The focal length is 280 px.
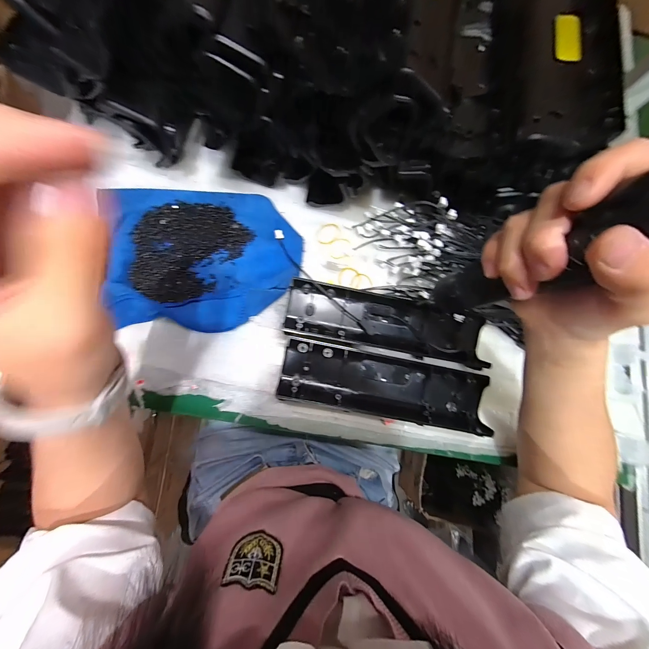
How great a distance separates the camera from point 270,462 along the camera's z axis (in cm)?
43.2

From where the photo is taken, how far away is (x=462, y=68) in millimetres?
301

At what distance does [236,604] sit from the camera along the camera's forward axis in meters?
0.189

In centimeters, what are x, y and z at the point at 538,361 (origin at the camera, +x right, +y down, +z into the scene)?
(17.1, 2.9, 22.0)

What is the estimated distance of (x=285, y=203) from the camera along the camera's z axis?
1.188 ft

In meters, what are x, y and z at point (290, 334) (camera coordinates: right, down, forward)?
(-0.040, 0.012, 0.318)

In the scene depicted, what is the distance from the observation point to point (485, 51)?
31.3 cm

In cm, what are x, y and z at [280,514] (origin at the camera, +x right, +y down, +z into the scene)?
(-4.6, 19.9, 28.8)

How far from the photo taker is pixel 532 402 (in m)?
0.253

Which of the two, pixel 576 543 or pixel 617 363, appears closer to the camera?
pixel 576 543

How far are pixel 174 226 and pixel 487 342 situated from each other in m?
0.418

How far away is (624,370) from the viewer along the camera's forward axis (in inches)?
14.79

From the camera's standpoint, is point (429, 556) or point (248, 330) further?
point (248, 330)

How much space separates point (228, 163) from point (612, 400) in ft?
1.996

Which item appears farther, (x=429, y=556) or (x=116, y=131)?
(x=116, y=131)

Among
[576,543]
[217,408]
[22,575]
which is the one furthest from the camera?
[217,408]

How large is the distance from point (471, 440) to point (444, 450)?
0.126ft

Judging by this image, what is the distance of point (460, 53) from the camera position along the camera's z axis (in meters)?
0.305

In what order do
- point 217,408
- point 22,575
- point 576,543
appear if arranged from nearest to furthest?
point 22,575, point 576,543, point 217,408

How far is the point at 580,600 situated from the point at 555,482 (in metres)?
0.092

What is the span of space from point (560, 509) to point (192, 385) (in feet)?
1.271

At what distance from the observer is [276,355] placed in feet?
1.082

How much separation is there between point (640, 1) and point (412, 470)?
4.389 feet
